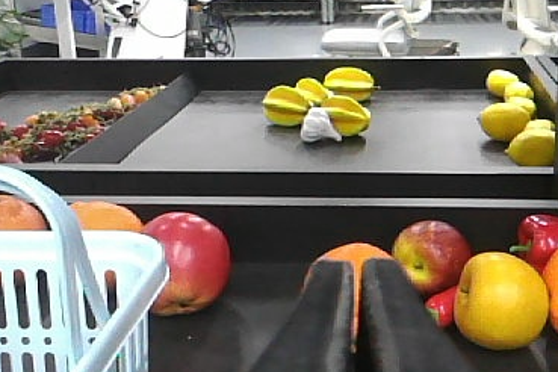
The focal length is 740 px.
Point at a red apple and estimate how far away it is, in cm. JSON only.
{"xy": [195, 245], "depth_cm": 70.9}
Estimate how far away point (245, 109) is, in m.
1.496
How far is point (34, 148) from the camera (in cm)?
120.8
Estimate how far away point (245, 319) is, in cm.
72.7
